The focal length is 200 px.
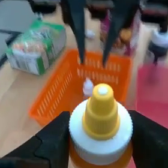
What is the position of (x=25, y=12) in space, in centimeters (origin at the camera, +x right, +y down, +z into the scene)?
(-77.6, -94.0, 255.0)

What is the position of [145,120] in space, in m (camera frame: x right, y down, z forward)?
(0.029, 0.017, 0.091)

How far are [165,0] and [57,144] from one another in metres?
0.220

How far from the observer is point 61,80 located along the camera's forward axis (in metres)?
0.319

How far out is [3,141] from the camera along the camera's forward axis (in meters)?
0.276

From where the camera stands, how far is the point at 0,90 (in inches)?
13.70

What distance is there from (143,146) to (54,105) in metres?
0.232

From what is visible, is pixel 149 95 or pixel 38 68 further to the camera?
pixel 38 68

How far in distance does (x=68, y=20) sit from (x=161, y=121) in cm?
20.1

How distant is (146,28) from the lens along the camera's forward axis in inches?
19.56

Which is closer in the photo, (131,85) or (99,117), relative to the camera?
(99,117)

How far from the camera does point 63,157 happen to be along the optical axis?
0.079m

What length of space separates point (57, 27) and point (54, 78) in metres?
0.163

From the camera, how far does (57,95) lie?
1.019ft

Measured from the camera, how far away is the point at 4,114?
310mm

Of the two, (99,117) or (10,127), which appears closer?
(99,117)

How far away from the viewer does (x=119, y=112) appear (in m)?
0.088
